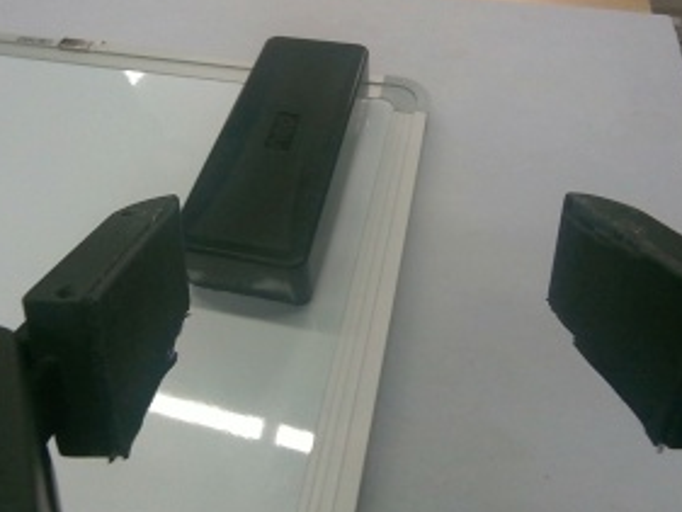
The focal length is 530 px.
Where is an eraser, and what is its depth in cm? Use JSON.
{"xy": [275, 163], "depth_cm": 20.2}
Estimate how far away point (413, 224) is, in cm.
23.2
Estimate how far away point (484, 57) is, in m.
0.303
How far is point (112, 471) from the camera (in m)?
0.169
